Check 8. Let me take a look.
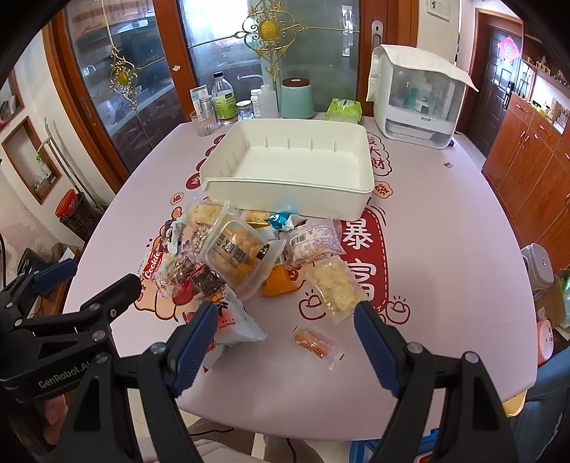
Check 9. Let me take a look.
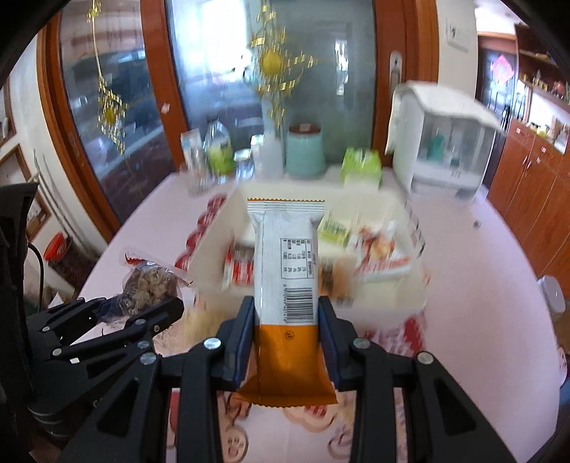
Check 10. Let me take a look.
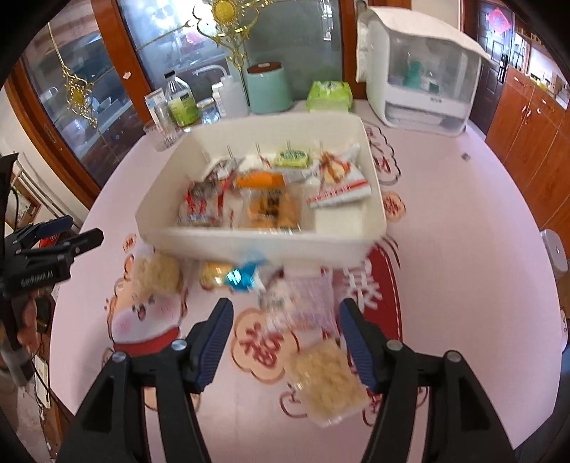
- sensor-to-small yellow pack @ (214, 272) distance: 10.5 inches
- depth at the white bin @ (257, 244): 8.8 inches
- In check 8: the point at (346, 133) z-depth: 18.0 inches
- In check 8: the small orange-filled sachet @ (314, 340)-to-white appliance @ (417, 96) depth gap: 5.5 inches
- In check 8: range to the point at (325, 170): 18.6 inches
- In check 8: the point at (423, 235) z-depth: 14.2 inches
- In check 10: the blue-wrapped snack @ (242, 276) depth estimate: 8.9 inches
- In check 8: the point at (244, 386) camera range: 9.9 inches
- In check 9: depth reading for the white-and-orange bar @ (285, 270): 4.5 inches
